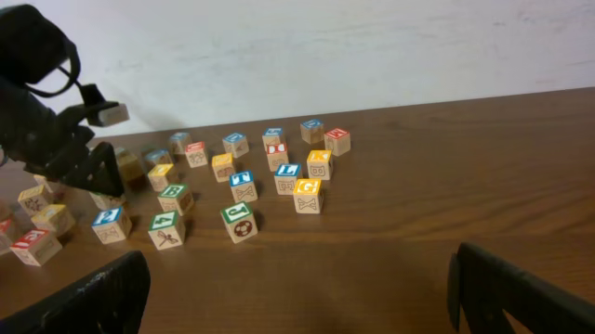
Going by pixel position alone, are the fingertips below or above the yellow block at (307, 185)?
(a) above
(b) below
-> b
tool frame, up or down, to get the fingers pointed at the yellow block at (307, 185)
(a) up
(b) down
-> b
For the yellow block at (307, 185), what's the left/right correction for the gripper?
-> Right by 13 millimeters
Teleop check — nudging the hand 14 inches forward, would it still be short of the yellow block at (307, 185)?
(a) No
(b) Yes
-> a
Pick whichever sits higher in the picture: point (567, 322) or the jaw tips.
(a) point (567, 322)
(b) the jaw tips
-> b
